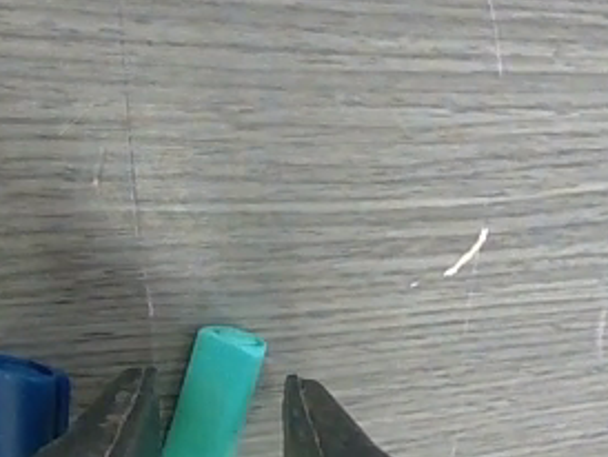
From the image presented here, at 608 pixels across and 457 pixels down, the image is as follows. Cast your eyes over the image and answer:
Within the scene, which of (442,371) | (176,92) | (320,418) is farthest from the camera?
(442,371)

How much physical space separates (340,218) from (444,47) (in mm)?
35

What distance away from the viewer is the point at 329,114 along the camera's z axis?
153mm

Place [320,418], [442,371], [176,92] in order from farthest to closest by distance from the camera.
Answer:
1. [442,371]
2. [176,92]
3. [320,418]

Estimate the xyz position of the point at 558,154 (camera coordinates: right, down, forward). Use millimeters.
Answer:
(50, -14, 177)

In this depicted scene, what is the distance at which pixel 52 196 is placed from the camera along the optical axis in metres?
0.14

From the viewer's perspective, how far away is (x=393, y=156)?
0.527 ft

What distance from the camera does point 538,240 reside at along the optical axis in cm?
18.0

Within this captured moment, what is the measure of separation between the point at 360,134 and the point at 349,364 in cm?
4.4

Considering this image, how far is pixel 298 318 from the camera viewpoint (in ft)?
0.52

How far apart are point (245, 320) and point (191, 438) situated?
2.3 centimetres

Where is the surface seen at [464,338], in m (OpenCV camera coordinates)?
(0.032, 0.022, 0.178)

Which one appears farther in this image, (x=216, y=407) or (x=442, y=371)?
(x=442, y=371)

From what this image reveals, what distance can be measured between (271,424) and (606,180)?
85 millimetres

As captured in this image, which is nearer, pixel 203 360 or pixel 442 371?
pixel 203 360

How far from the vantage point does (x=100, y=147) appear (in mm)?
136

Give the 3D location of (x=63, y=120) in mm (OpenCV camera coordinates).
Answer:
(-37, -17, 133)

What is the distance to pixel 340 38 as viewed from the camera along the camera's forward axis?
0.15 metres

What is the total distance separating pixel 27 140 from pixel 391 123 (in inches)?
2.53

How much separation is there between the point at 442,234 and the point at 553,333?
1.53 inches

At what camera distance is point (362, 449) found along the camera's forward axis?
10.5 cm

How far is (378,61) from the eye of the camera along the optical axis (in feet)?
0.51
